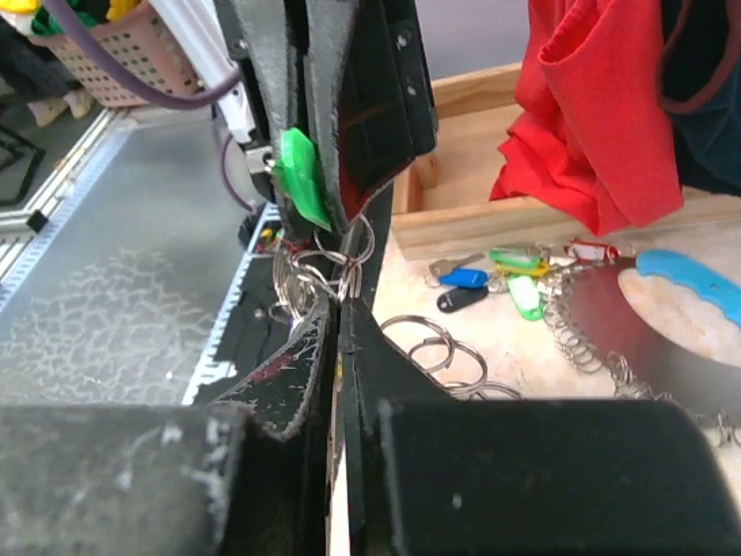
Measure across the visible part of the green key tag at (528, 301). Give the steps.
Real size: about 4.3 cm
Edge pixels: (517, 275), (536, 319)
Apparent size = sqrt((536 - 517)^2 + (319 - 275)^2) = 48 px
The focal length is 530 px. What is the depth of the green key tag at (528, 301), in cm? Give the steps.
Distance from the camera = focal length * real size / apparent size = 530 * 4.3 / 48 = 47.5 cm
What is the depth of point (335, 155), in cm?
13.7
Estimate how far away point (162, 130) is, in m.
0.89
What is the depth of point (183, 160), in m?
0.80
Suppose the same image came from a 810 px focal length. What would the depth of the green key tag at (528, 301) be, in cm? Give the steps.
Distance from the camera = focal length * real size / apparent size = 810 * 4.3 / 48 = 72.6 cm
